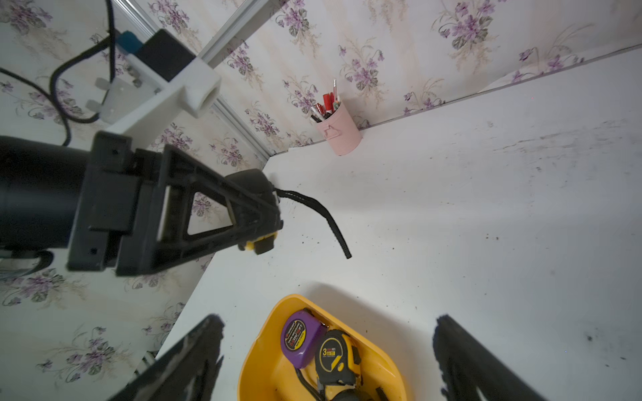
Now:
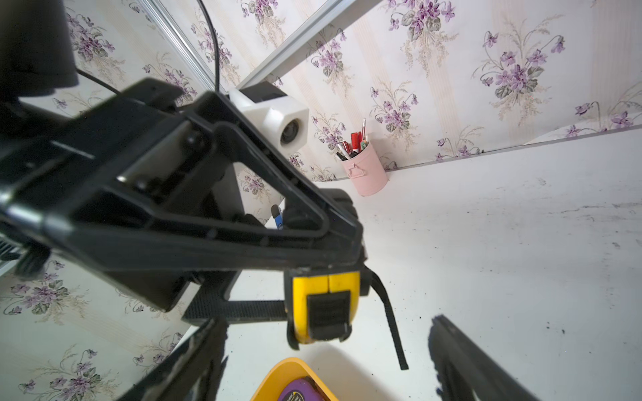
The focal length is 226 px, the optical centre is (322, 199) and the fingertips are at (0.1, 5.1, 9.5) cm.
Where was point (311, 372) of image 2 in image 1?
[309, 301]
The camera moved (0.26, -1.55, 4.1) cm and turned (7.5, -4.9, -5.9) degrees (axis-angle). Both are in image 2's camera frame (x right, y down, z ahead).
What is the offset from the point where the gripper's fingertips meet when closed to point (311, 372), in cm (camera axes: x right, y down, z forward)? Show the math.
Match in image 1: (309, 301)
Lens distortion: small, but non-square pixels can throw off triangulation
Depth ≈ 28.9 cm
Right of the camera ≈ -1.5 cm
Down from the camera ≈ 20.7 cm
Offset = (right, down, depth) - fingertips = (-1.5, 20.7, 28.9) - (0.1, 5.1, 9.5) = (-1.6, 15.6, 19.4) cm
Between the fingers? no
